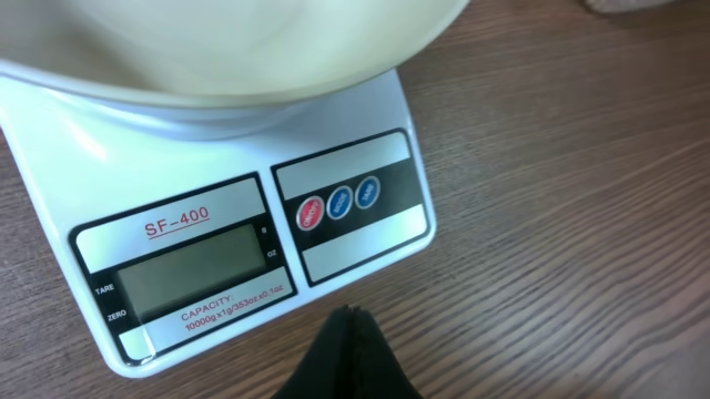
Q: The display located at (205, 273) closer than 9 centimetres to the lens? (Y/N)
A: N
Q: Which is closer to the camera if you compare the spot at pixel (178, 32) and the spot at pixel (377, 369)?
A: The spot at pixel (377, 369), it seems.
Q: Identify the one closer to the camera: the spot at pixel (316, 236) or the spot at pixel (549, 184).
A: the spot at pixel (316, 236)
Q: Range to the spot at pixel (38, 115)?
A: It's roughly 11.8 centimetres from the lens.
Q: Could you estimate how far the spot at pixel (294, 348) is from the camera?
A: Roughly 16.9 centimetres.
